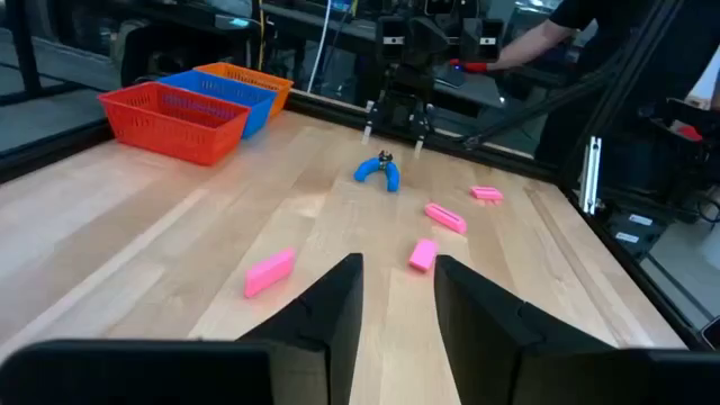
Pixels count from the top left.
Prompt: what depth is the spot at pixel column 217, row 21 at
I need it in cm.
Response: 191.8 cm

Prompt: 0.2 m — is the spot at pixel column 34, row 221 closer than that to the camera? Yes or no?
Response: no

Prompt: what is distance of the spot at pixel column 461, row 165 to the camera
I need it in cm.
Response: 71.5 cm

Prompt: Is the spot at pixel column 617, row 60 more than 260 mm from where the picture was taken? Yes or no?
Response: yes

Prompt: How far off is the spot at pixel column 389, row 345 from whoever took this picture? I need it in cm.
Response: 29.2 cm

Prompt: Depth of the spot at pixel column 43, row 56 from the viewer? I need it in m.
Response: 3.069 m

